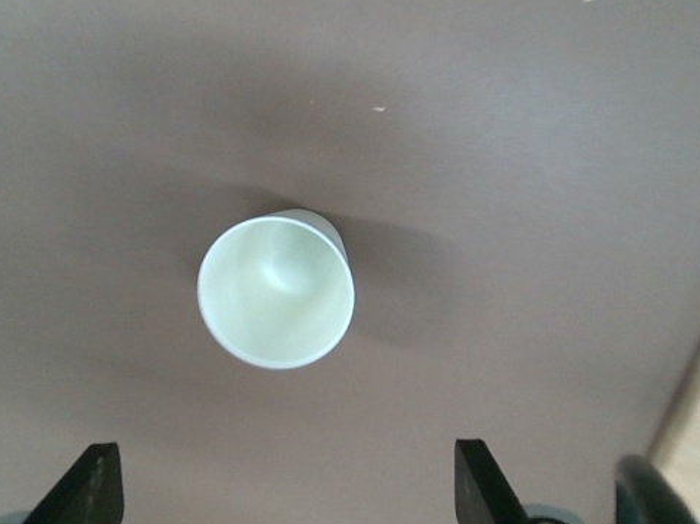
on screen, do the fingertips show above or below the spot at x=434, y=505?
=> above
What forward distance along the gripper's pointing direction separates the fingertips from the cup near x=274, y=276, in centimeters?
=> 19.4
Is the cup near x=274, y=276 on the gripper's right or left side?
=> left
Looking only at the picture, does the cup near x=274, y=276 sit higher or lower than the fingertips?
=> higher
